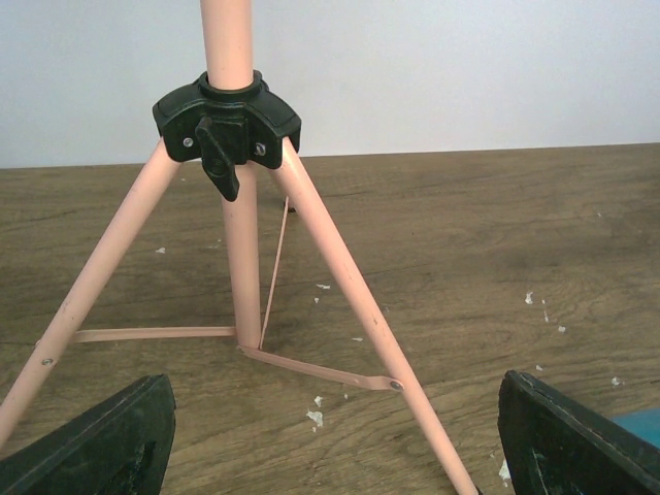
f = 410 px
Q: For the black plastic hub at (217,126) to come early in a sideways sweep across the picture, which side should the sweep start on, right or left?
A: Left.
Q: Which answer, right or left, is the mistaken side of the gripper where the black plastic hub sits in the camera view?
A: Right.
